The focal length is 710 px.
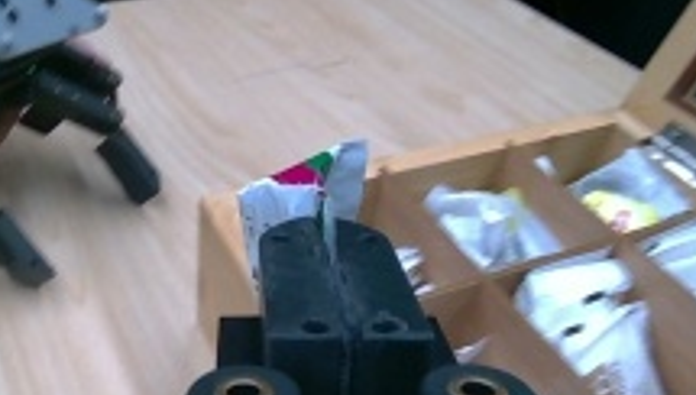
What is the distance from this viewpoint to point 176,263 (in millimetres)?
348

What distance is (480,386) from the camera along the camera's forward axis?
73 mm

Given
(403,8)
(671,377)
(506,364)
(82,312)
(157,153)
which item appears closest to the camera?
(506,364)

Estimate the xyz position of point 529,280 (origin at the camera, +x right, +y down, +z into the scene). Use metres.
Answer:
(0.066, 0.031, 0.271)

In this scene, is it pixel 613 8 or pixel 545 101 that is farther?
pixel 613 8

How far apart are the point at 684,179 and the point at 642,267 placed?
0.077 m

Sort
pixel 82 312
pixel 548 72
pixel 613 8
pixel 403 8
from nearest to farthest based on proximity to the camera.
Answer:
pixel 82 312 < pixel 548 72 < pixel 403 8 < pixel 613 8

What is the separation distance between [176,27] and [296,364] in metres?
0.518

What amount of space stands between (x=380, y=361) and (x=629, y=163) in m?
0.306

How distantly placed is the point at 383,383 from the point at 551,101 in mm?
488

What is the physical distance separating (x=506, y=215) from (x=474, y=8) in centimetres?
38.8

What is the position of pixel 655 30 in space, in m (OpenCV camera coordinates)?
(0.665, -0.364, 1.647)

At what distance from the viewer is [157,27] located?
55.0 cm

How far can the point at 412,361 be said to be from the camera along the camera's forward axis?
3.05 inches

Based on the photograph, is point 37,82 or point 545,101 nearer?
point 37,82

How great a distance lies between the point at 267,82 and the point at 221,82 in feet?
0.106

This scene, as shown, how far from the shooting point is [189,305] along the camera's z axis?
327 millimetres

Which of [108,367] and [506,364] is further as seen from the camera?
[108,367]

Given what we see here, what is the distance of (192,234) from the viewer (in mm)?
367

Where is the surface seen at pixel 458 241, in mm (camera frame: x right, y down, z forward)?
(41, 17, 274)

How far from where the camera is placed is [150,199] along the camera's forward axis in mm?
369

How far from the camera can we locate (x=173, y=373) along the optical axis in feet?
0.971

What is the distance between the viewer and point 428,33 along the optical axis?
603 mm
